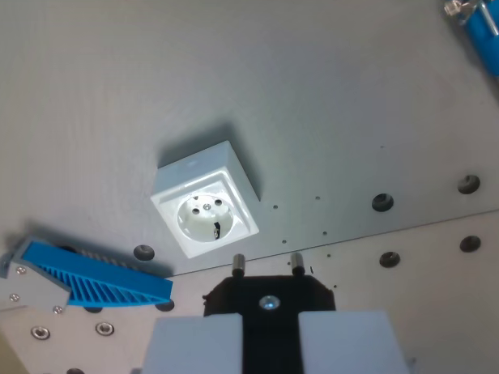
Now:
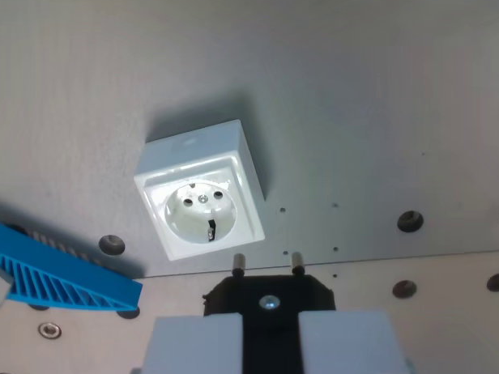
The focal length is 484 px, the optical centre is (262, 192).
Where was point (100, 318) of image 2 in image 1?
[143, 313]
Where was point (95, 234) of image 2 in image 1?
[129, 245]
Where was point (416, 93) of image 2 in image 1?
[366, 100]
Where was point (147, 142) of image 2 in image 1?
[159, 167]
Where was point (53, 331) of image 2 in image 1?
[108, 329]
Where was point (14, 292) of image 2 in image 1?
[72, 299]
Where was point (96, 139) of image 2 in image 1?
[120, 171]
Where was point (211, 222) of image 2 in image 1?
[216, 224]
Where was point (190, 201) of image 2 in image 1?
[197, 210]
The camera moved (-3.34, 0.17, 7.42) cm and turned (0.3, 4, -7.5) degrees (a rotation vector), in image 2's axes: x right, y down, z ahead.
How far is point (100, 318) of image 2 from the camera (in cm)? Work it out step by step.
Same point in image 1: (143, 313)
Lens distortion: small
With the camera's turn undone = (143, 313) rotated by (-0.3, -4, 7.5) degrees = (91, 299)
Disparity in y = 299 - 318 = -19 px
Pixels from centre = 299 - 192 = 107 px
Depth = (focal length * move down - pixels from centre * move ahead) / disparity = (484 * 0.17 - 107 * 7.42) / (-19) = (82.28 - 793.94) / (-19) = -711.66 / (-19) = 37.5 cm
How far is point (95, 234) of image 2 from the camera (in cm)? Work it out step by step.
Same point in image 1: (129, 245)
Lens distortion: small
With the camera's turn undone = (129, 245) rotated by (-0.3, -4, 7.5) degrees = (86, 228)
Disparity in x = 86 - 95 = -9 px, too small to triangulate
Depth ~ 34.4 cm
